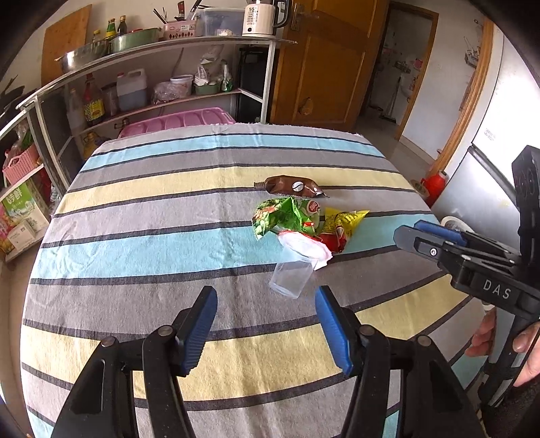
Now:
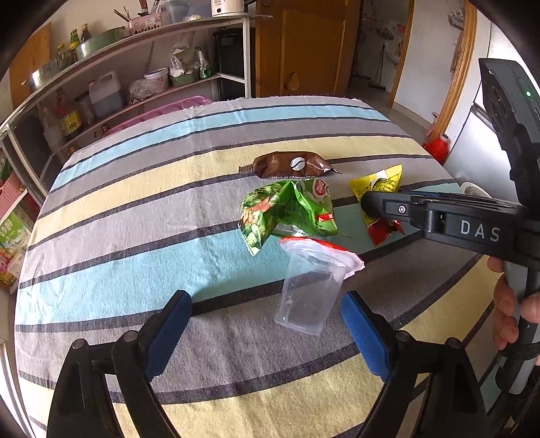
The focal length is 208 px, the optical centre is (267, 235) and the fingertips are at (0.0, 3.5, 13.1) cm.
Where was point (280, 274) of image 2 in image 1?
[275, 259]
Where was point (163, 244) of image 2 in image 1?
[192, 229]
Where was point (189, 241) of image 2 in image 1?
[213, 229]
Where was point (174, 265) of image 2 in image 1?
[200, 244]
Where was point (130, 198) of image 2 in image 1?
[165, 191]
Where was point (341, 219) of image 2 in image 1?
[324, 229]
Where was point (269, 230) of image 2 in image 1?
[271, 226]
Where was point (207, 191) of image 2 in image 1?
[228, 197]
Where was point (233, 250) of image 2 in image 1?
[244, 239]
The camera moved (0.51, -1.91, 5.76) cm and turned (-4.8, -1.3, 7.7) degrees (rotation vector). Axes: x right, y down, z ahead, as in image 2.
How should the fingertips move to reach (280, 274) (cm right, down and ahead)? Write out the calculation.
Same point in image 1: (275, 259)
Lens distortion: small
With the camera's turn undone = (275, 259) rotated by (4.8, 1.3, -7.7) degrees = (282, 240)
Disparity in y = 240 − 274 = -34 px
Pixels from centre = 240 − 235 = 5 px
Depth = (focal length × move down − pixels from centre × move ahead) / disparity = (208 × (-1.91) − 5 × 5.76) / (-34) = (-397.28 − 28.8) / (-34) = -426.08 / (-34) = 12.5 cm
Right of the camera = (x − centre x) × depth / focal length = (280 − 267) × 12.5 / 208 = 0.8 cm
Down from the camera = (y − centre y) × depth / focal length = (274 − 235) × 12.5 / 208 = 2.3 cm
From the fingertips = (right, down, depth) − fingertips = (0.8, 2.3, 12.5) − (0.0, 3.5, 13.1) = (0.8, -1.2, -0.6) cm
If I closed now, would that point be between the fingertips? maybe
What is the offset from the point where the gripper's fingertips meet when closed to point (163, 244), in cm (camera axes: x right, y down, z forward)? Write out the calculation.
Same point in image 1: (192, 229)
Lens distortion: too large to triangulate
Depth ≈ 13.5 cm
Right of the camera ≈ -7.5 cm
Down from the camera ≈ 0.6 cm
From the fingertips = (right, down, depth) − fingertips = (-7.5, 0.6, 13.5) − (0.0, 3.5, 13.1) = (-7.5, -2.9, 0.4) cm
If I closed now, would that point be between the fingertips? no
